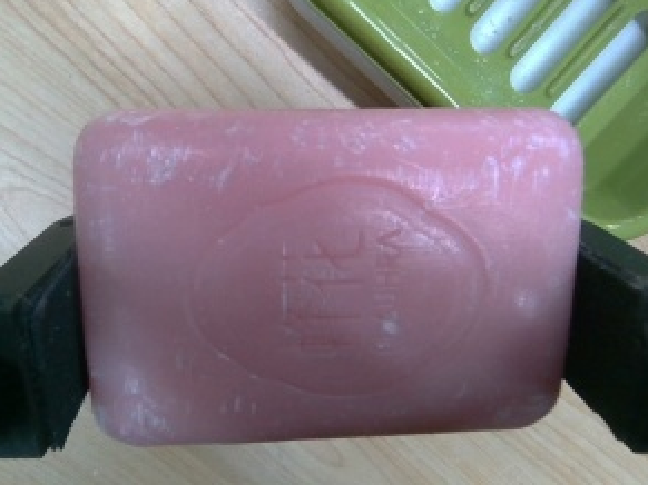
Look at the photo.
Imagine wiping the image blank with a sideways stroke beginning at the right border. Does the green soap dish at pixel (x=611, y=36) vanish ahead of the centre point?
yes
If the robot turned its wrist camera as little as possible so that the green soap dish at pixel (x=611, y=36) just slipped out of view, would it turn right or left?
left
